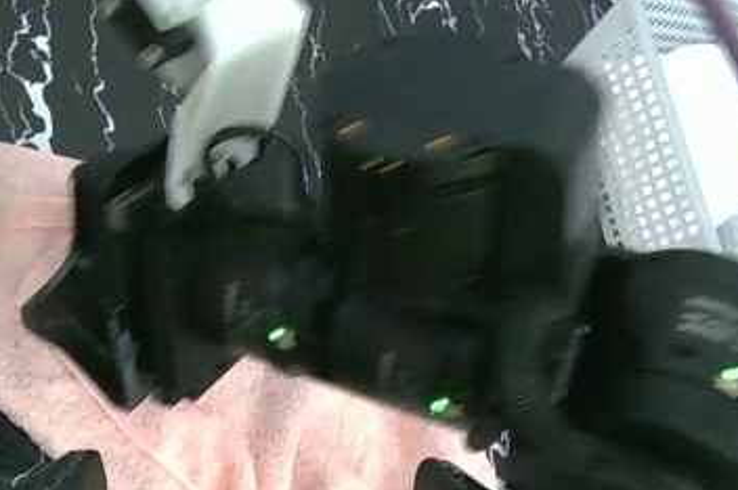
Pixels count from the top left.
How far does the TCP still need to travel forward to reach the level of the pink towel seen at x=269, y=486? ~15.2 centimetres
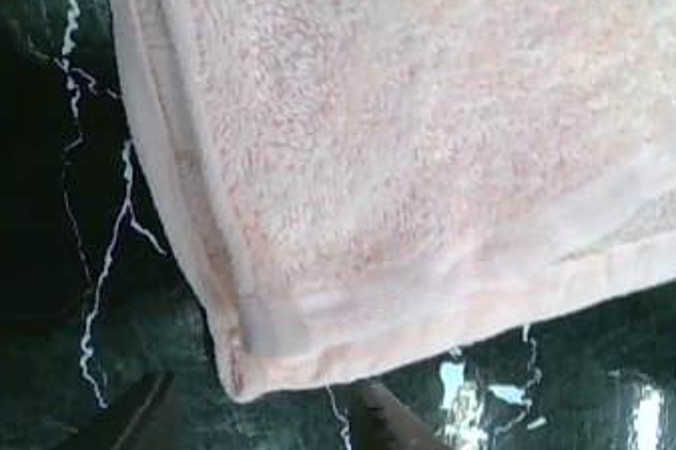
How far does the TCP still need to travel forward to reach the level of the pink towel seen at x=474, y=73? ~5.7 centimetres
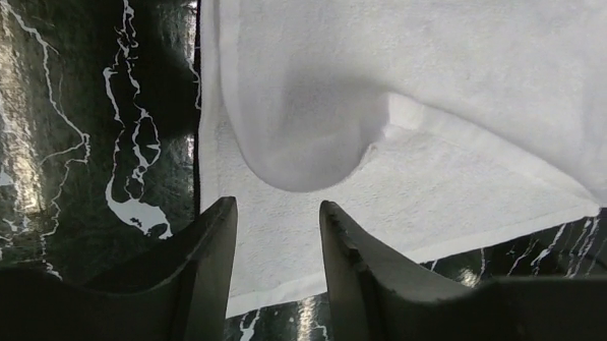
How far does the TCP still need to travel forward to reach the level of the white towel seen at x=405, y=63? ~9.5 centimetres
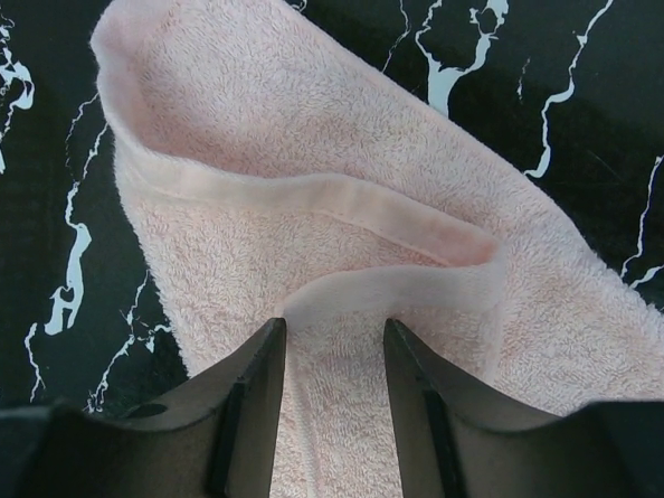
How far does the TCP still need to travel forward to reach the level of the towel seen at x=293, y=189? ~3.2 centimetres
